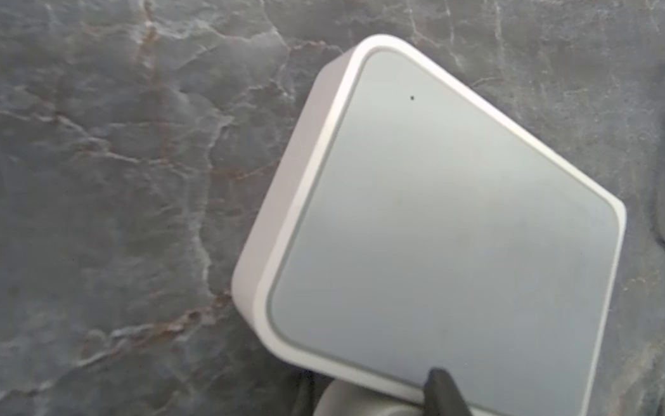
[request] Does the surface at (435, 250) appear closer to the camera than the surface at (624, 182) in this picture?
[reply] Yes.
[request] Does the surface at (96, 143) appear closer to the camera than the surface at (510, 97) in this picture?
[reply] Yes.
[request] Could you estimate how far the surface at (317, 32) is from the camera, in meters? Round it. Number only.
[reply] 0.11
[request] Can you estimate how far the surface at (510, 97) is from the surface at (96, 143), in meters? Round it. Number only.
[reply] 0.12
[request] please estimate depth for the surface at (52, 344)
Report lengths in meters. Round it. Number only.
[reply] 0.09
